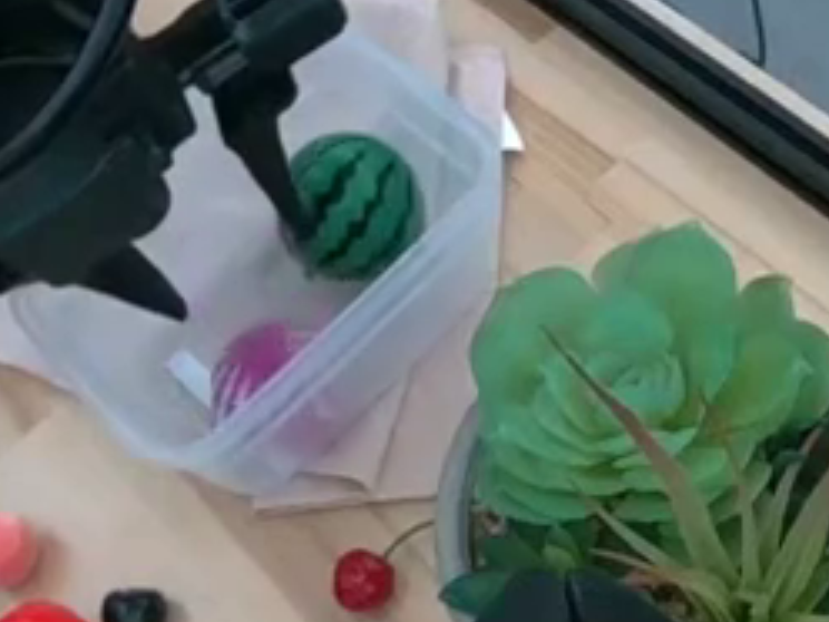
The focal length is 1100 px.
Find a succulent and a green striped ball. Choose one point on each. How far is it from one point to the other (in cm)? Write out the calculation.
Succulent: at (696, 346), depth ≈ 28.1 cm
Green striped ball: at (356, 182), depth ≈ 42.9 cm
Gap in the image plane ≈ 12.8 cm
Depth gap = 42.9 − 28.1 = 14.8 cm
Distance = √(gap in the image plane² + depth gap²) = √(12.8² + 14.8²) = 19.6 cm
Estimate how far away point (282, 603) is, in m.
0.430
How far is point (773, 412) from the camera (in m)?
0.266
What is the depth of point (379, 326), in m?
0.394
